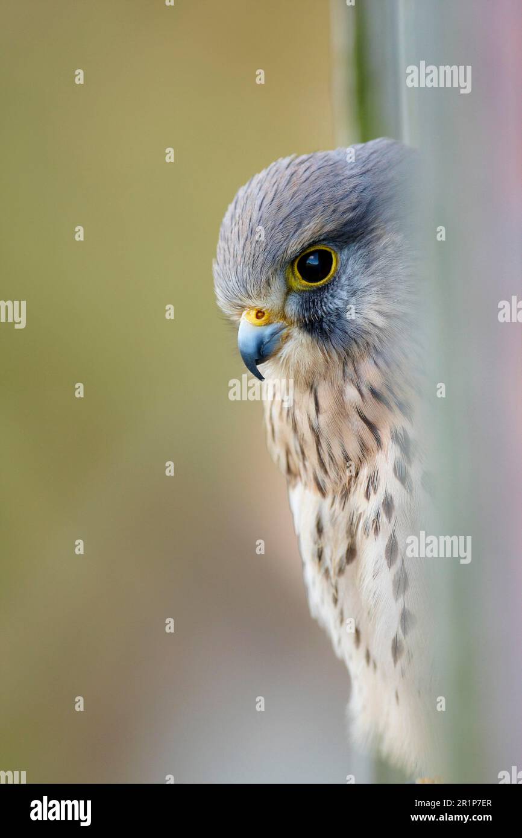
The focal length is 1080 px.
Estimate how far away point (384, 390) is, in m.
0.233
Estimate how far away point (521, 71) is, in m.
0.142
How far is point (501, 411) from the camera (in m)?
0.144
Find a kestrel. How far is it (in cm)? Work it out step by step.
Pixel: (345, 406)
Opposite edges: (309, 154), (405, 767)
Size in pixels = sqrt((405 - 309)**2 + (767 - 154)**2) = 620 px
Real size ~ 13.5 cm
Distance = focal length * real size / size in pixels = 1080 * 13.5 / 620 = 23.5 cm
